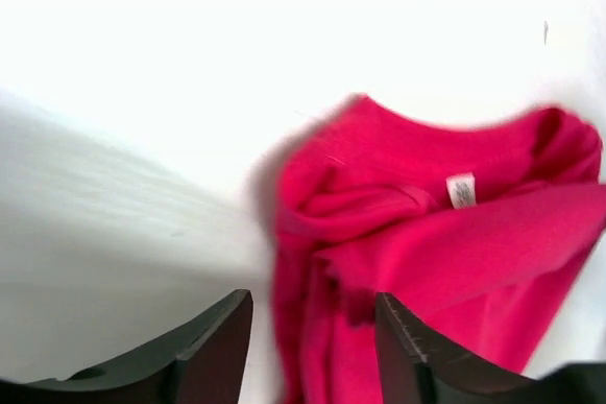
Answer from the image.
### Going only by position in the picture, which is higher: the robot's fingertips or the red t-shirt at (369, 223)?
The red t-shirt at (369, 223)

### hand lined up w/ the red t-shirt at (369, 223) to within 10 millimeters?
Nope

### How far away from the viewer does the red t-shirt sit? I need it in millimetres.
Approx. 181 millimeters

